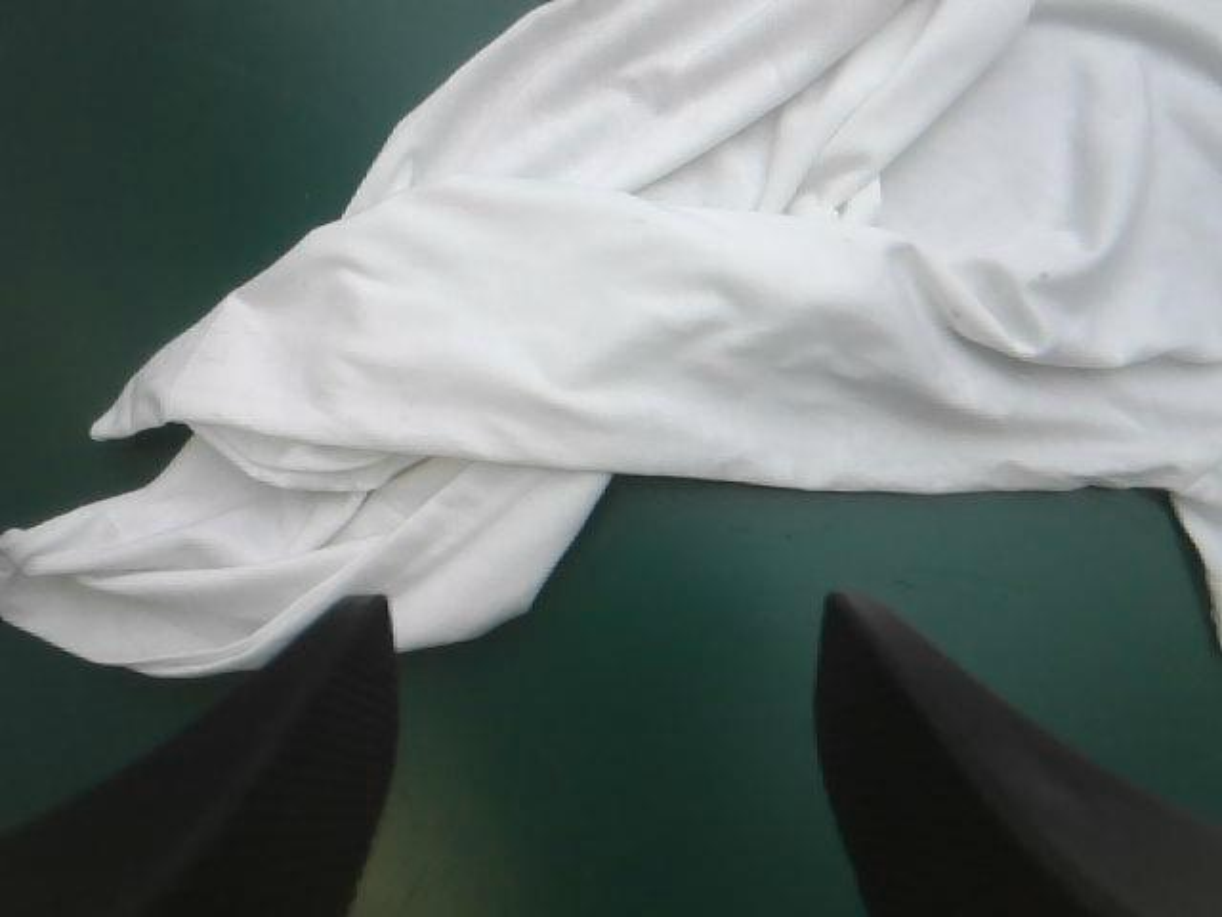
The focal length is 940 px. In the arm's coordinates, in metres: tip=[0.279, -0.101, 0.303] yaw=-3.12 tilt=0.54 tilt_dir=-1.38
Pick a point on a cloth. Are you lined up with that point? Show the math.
Cloth: pixel (787, 243)
Where the gripper would land: (672, 598)
Gap right in the image ~ 0.048 m
Gap up in the image ~ 0.128 m
Image right, in the arm's axes = (cos(yaw), sin(yaw)) = (cos(-3.12), sin(-3.12)) = (-1.000, -0.022)
Image up, in the arm's axes = (-sin(yaw), cos(yaw)) = (0.022, -1.000)
Move = gap right * image right + gap up * image up = 0.048 * (-1.000, -0.022) + 0.128 * (0.022, -1.000) = (-0.045, -0.129) m
Goal = tip + move = (0.279, -0.101) + (-0.045, -0.129) = (0.234, -0.230) m
Distance to move = sqrt((-0.045)**2 + (-0.129)**2) = 0.137 m
Lined up (within 0.02 m)? 0.137 >= 0.02, so no
